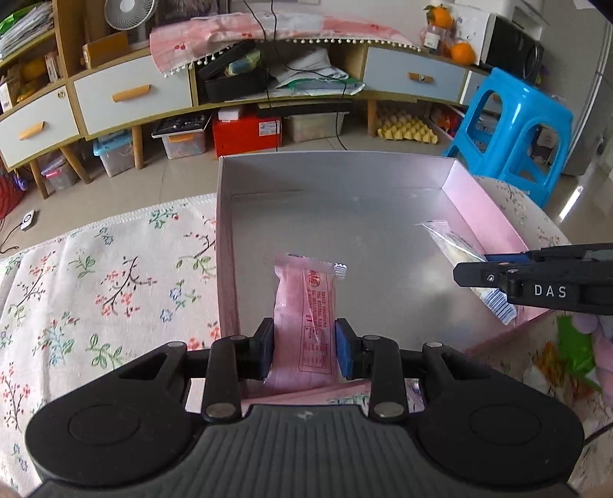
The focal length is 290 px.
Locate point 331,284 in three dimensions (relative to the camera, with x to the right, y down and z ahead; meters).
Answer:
(0.015, 0.013, 0.156)

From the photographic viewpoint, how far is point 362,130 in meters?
1.038

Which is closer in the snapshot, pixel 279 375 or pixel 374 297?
pixel 279 375

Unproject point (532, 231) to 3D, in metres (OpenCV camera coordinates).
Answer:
(0.294, -0.036, 0.278)

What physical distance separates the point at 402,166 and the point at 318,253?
0.132 meters

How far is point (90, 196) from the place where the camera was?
74.8 cm

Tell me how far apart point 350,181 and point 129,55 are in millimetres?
757

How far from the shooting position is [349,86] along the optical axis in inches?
30.47

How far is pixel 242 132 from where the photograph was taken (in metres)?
0.837

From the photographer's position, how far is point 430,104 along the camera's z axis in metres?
1.196

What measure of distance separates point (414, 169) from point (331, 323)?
0.205 meters

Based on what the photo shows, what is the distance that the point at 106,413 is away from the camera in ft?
0.158

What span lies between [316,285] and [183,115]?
0.876 meters

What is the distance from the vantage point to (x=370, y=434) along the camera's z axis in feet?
0.169

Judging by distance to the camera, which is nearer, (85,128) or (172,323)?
(172,323)

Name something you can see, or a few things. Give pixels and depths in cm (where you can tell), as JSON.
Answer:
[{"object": "box", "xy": [226, 245]}, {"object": "pink pack", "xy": [307, 307], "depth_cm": 14.6}]

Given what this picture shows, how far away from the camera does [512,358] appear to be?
174 millimetres

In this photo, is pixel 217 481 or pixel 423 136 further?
pixel 423 136
